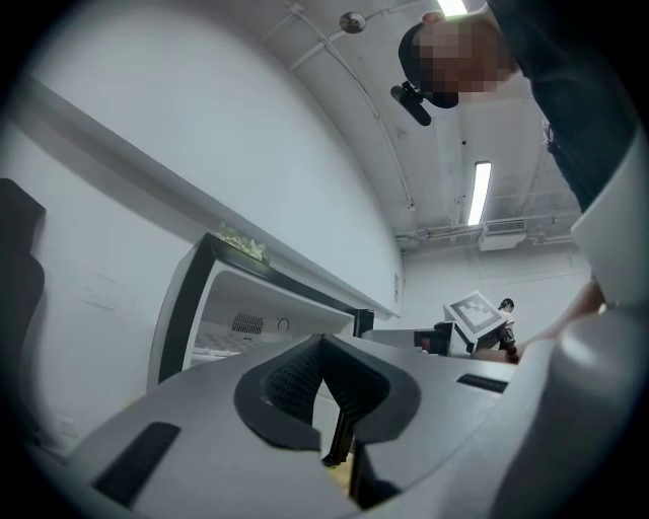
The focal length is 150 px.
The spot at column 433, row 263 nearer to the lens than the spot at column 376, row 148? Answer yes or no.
No
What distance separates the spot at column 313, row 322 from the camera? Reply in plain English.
It's about 46 cm away.
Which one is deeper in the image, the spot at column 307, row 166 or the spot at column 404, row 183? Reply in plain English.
The spot at column 404, row 183 sits farther back.
